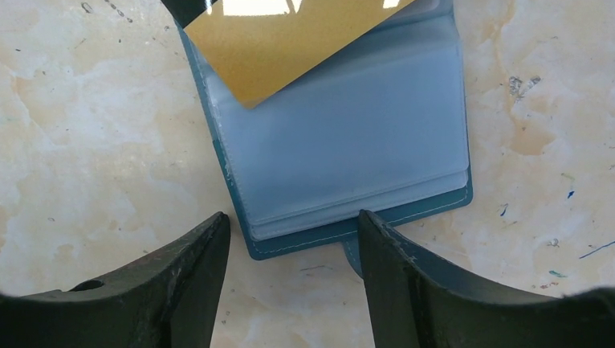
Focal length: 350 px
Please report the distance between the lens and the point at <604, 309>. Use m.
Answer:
Estimated at 0.034 metres.
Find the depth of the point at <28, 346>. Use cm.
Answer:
Approximately 4.3 centimetres.
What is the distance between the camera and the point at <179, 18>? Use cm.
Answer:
I'd say 11.3 centimetres.
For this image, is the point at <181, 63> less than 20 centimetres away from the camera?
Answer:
Yep.
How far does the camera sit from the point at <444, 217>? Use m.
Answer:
Depth: 0.163 metres.
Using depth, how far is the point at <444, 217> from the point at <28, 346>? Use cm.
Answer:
The distance is about 15.6 centimetres.
